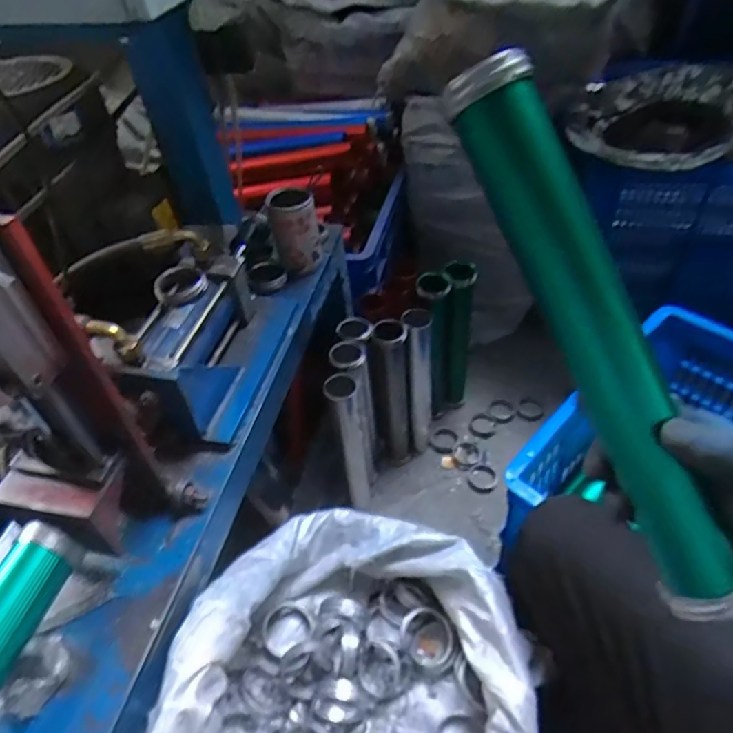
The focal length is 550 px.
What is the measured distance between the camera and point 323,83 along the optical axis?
1343 millimetres

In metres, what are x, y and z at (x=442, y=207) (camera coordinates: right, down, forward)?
(0.160, -0.336, 1.164)

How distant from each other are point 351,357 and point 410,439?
304 millimetres

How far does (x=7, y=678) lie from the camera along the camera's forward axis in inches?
16.68

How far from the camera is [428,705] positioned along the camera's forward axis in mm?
579

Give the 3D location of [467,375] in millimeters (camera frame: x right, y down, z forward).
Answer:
(224, 19, 1223)

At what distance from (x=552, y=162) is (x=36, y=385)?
37.3 centimetres

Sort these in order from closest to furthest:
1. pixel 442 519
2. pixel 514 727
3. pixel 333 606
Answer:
pixel 514 727 < pixel 333 606 < pixel 442 519

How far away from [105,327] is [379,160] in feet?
2.62

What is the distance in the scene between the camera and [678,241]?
100.7 centimetres

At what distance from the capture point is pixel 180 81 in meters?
0.65

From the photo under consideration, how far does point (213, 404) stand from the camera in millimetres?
607

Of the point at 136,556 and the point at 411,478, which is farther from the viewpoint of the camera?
the point at 411,478

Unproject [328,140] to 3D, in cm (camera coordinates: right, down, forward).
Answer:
(-7.2, -42.3, 103.6)

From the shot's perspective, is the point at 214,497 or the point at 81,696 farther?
the point at 214,497

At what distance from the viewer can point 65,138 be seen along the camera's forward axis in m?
0.65

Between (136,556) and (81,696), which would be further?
(136,556)

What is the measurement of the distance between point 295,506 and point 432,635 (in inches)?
16.38

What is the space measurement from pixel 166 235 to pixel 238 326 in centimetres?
14.0

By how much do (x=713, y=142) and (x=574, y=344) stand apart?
668 millimetres

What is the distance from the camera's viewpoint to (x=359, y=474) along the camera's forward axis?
99.0 centimetres

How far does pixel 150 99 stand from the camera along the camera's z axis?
2.244 feet

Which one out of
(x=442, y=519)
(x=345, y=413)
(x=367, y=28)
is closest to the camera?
(x=345, y=413)
